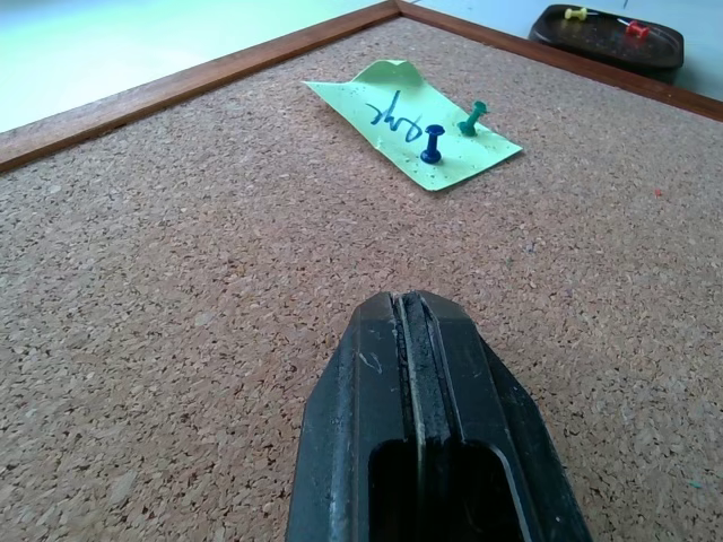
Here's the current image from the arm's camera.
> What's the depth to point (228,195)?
Estimated at 14.0cm.
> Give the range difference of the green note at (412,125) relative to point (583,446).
The green note at (412,125) is 8.4cm farther back.
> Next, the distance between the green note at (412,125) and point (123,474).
Close to 15.1cm.
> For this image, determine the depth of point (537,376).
Somewhere near 10.4cm.
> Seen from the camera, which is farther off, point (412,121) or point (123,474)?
It's point (412,121).
